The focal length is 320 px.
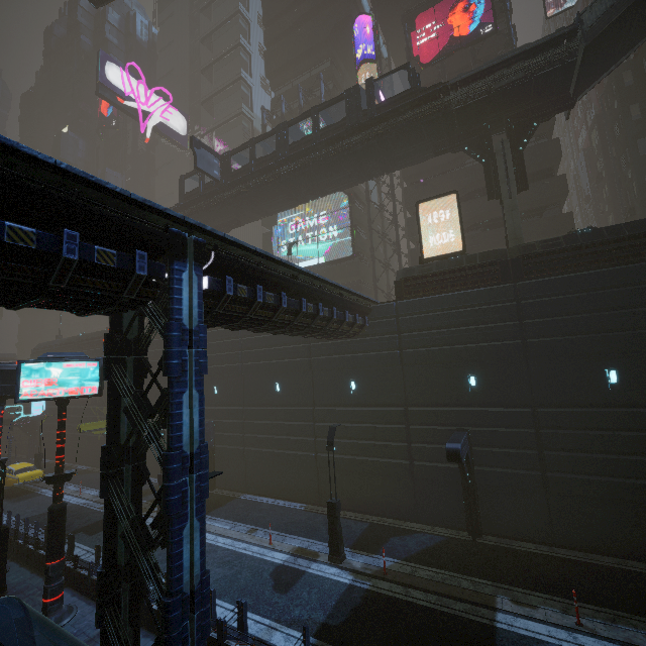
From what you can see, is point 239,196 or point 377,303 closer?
point 377,303

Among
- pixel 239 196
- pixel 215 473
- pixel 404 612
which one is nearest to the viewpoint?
pixel 215 473

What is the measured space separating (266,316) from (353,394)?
988 cm

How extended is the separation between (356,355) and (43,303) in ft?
49.5

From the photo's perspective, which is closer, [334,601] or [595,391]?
[334,601]

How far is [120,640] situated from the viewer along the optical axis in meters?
7.75

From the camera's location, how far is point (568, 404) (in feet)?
47.5

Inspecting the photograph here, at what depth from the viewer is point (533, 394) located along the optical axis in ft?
49.8

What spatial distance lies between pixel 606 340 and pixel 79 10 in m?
112

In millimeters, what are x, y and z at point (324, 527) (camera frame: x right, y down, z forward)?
(81, 10896, 17219)

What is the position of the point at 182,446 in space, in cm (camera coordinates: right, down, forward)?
(-328, 288, 753)

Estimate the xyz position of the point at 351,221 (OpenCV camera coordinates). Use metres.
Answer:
(2.88, -10.14, 32.28)

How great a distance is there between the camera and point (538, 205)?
25.8 m

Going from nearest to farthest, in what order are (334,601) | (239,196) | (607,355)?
(334,601), (607,355), (239,196)

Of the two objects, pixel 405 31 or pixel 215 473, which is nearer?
pixel 215 473

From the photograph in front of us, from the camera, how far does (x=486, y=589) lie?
11.8 metres

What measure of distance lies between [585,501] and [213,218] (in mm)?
32776

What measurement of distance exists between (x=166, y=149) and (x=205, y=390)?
51445mm

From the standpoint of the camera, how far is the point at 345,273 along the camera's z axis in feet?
107

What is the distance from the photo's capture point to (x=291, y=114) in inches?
1518

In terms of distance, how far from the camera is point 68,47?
74.4 m

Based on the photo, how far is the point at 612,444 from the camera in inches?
531

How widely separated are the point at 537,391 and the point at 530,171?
66.5 ft
